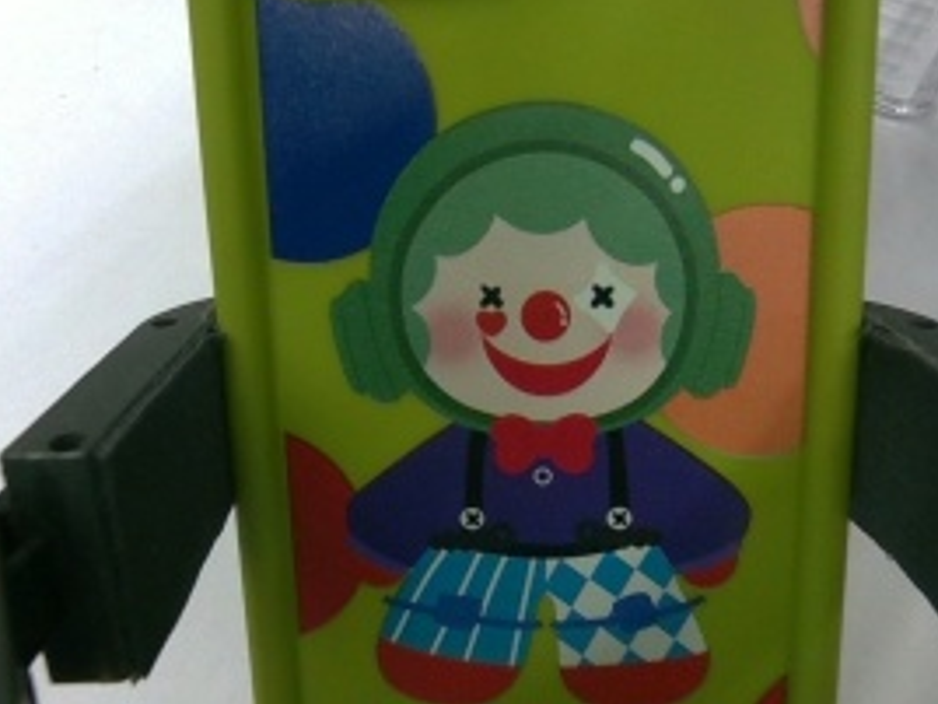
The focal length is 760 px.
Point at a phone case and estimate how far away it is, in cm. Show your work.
Location: (533, 57)
Endpoints: (218, 287), (859, 287)
Size in the image = 859 − 218 = 641 px
Real size ≈ 6.9 cm
Depth = focal length × real size ÷ size in the image = 760 × 6.9 ÷ 641 = 8.2 cm
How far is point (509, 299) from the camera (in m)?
0.081
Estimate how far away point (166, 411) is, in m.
0.072
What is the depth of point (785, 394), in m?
0.082
